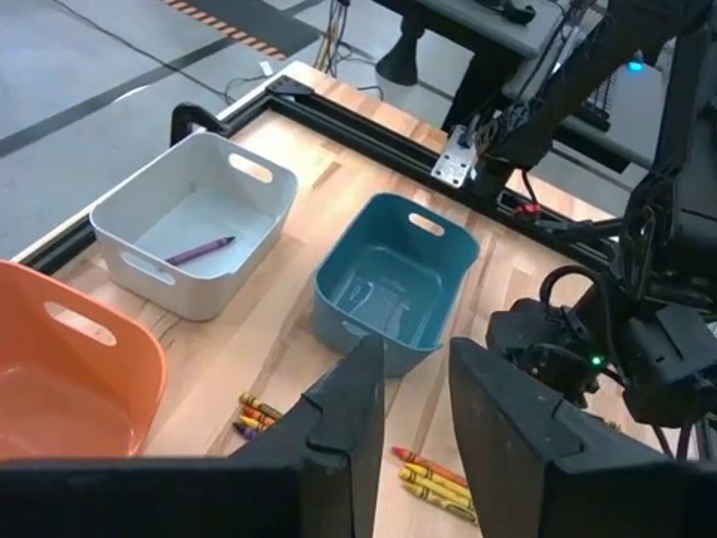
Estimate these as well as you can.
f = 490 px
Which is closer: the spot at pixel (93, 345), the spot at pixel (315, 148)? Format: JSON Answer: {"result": "spot at pixel (93, 345)"}
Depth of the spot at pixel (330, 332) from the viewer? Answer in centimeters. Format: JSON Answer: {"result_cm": 49.2}
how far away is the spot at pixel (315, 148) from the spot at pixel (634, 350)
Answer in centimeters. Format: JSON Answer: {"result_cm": 53.6}
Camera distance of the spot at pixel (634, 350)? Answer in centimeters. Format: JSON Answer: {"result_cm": 35.3}
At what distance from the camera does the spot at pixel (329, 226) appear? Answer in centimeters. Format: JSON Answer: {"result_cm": 64.3}
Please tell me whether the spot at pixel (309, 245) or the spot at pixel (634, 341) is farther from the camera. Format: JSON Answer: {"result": "spot at pixel (309, 245)"}
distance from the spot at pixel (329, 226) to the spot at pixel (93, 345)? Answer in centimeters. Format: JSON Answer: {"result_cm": 33.4}
